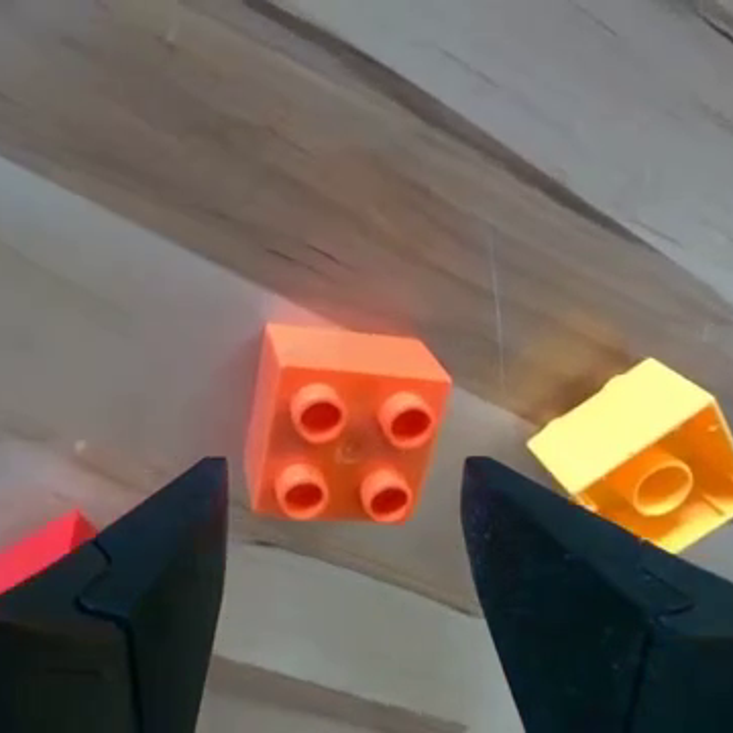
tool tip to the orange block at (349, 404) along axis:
1 centimeter
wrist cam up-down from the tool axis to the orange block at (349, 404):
up 1 centimeter
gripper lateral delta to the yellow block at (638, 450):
right 6 centimeters
